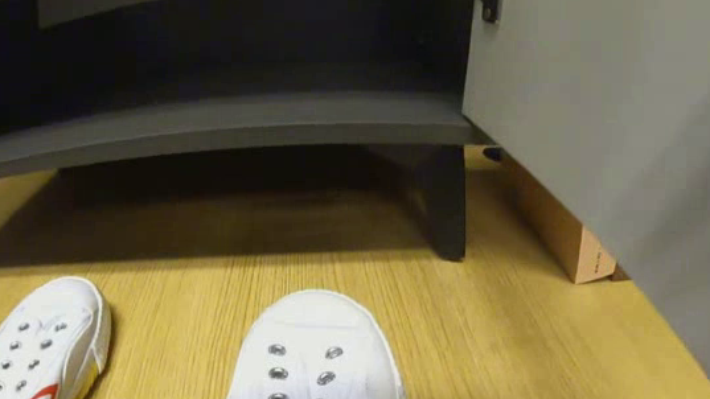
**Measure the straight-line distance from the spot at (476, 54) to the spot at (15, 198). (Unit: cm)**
around 53.7 cm

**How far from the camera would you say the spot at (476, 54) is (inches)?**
around 8.6 in

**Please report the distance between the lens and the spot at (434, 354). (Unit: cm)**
around 22.9 cm

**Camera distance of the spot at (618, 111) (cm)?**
around 11.9 cm

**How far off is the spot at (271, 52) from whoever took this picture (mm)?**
around 474 mm

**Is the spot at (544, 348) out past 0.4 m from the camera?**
no

